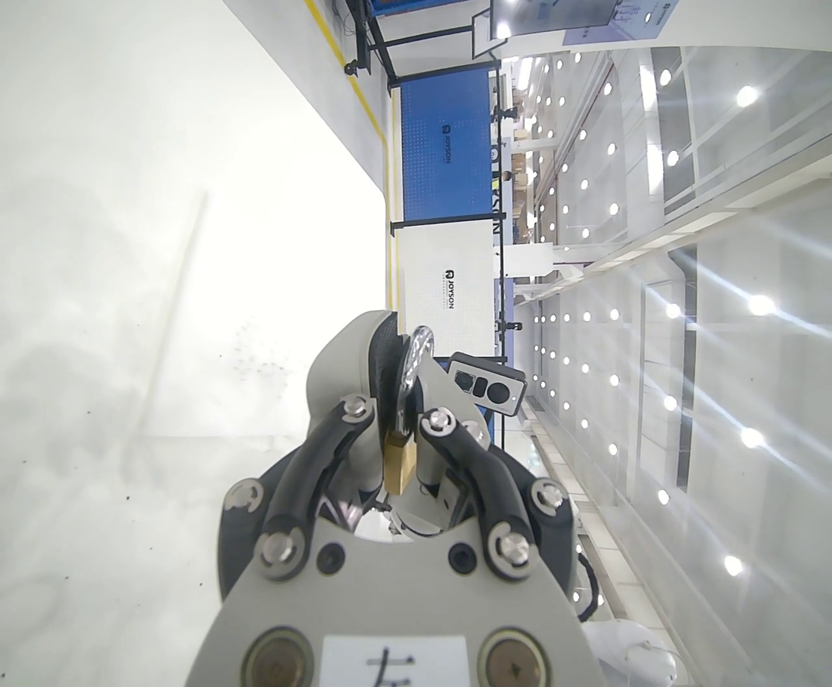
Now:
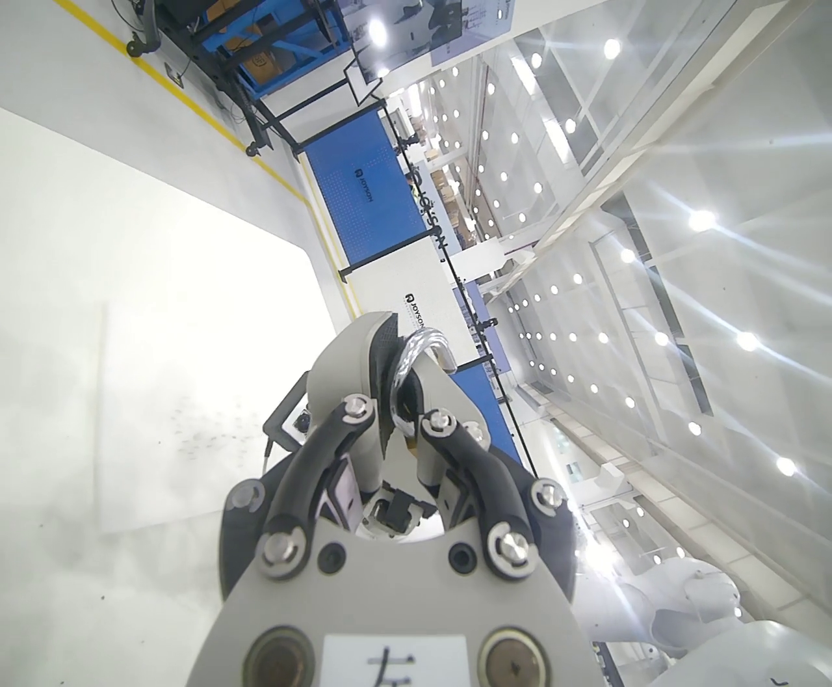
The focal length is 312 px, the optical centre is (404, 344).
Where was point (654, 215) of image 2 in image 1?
[717, 281]
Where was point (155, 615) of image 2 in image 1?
[172, 524]
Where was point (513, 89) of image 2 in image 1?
[629, 98]
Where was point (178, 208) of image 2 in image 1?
[294, 112]
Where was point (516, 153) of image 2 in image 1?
[606, 165]
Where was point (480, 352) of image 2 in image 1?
[495, 351]
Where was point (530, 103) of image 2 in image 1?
[641, 118]
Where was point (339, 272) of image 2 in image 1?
[391, 223]
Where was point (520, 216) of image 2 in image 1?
[583, 231]
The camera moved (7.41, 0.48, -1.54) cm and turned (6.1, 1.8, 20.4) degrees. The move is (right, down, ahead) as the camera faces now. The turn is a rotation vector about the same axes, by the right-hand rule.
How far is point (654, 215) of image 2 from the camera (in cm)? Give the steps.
Match in image 1: (717, 281)
Lens distortion: too large to triangulate
Depth by eye ≈ 379.8 cm
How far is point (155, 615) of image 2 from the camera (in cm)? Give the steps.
Match in image 1: (172, 524)
Lens distortion: too large to triangulate
Depth by eye ≈ 22.2 cm
